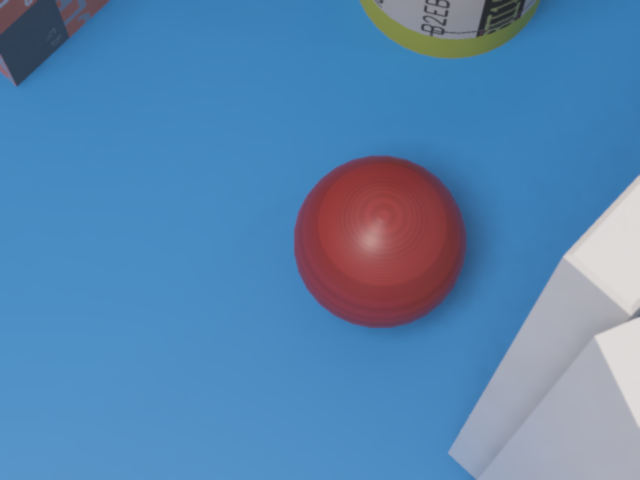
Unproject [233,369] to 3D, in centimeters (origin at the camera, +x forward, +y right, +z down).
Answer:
(43.5, -2.6, 3.9)

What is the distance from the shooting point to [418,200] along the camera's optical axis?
0.400 meters

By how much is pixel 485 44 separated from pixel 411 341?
0.325 ft

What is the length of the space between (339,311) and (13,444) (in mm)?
107

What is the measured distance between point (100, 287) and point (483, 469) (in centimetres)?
13.0

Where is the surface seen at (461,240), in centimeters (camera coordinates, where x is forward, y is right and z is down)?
(41.0, 4.0, 0.0)

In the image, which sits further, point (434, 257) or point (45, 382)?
point (45, 382)

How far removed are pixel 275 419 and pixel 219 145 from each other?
0.090 metres

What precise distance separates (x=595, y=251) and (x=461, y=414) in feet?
0.694

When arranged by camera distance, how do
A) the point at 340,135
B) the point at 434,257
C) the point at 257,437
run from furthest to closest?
the point at 340,135 > the point at 257,437 > the point at 434,257

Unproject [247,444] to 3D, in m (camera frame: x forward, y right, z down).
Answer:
(0.428, -0.022, 0.061)

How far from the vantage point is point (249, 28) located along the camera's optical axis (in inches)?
18.43

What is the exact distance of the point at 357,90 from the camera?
46.2 cm

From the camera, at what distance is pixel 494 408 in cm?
33.8

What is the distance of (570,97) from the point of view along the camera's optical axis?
1.513 feet

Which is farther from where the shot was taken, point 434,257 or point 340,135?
point 340,135

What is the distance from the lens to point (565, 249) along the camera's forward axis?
446 millimetres

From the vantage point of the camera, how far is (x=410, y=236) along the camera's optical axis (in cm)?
39.6

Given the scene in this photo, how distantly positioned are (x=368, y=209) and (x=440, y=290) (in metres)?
0.032

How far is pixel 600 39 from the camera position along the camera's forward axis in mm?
467

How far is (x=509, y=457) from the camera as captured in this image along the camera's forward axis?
326 mm

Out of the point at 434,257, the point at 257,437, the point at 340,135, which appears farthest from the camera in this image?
the point at 340,135

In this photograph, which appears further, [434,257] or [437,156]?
[437,156]
